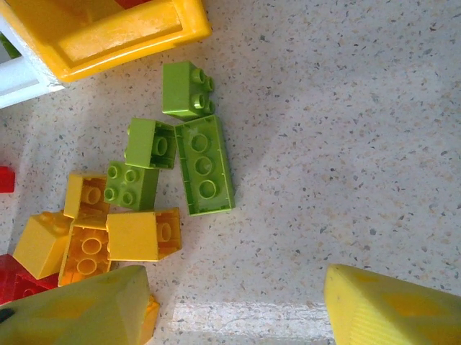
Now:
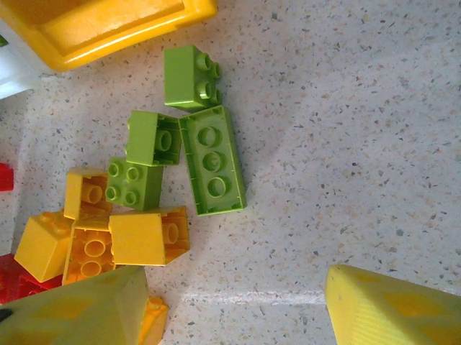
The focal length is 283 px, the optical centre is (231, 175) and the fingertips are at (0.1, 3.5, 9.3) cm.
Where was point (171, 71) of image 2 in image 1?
[168, 84]
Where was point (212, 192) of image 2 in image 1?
[204, 193]
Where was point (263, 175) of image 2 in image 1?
[251, 179]
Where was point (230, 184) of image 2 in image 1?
[220, 186]
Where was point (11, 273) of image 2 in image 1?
[7, 272]
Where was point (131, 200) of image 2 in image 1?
[128, 200]
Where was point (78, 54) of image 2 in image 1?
[84, 66]
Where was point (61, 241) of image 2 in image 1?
[60, 239]
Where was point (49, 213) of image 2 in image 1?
[49, 213]
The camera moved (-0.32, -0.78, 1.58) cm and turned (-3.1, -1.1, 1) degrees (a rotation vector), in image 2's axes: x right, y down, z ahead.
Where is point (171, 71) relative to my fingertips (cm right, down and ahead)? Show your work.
Match in image 1: (168, 84)
Lens distortion: small
Corrected for the turn = (168, 84) rotated by (3.1, 1.1, -1) degrees = (171, 68)
Parallax in y = 68 - 71 = -3 px, too small to triangulate
Depth by eye ≈ 15.8 cm
Right of the camera = (x - centre x) · depth / focal length = (171 - 231) · 15.8 / 283 = -3.3 cm
Down from the camera = (y - centre y) · depth / focal length = (71 - 175) · 15.8 / 283 = -5.8 cm
From the fingertips = (right, down, depth) - fingertips = (-3.3, -5.8, 15.8) - (0.1, 3.5, 9.3) = (-3.4, -9.3, 6.5) cm
If I closed now, would that point be between the fingertips? no
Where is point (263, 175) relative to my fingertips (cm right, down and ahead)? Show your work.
Match in image 1: (251, 179)
Lens distortion: small
Corrected for the turn = (251, 179) rotated by (3.1, 1.1, -1) degrees = (256, 163)
Parallax in y = 163 - 175 = -12 px
Pixels from centre = 163 - 175 = -12 px
Depth = (focal length · move down - pixels from centre · move ahead) / parallax = (283 · (-0.78) - (-12) · 1.58) / (-12) = (-220.74 - (-18.96)) / (-12) = -201.78 / (-12) = 16.8 cm
Right of the camera = (x - centre x) · depth / focal length = (263 - 231) · 16.8 / 283 = 1.9 cm
Down from the camera = (y - centre y) · depth / focal length = (175 - 175) · 16.8 / 283 = 0.0 cm
From the fingertips = (right, down, depth) - fingertips = (1.9, 0.0, 16.8) - (0.1, 3.5, 9.3) = (1.8, -3.5, 7.5) cm
If I closed now, would that point be between the fingertips? no
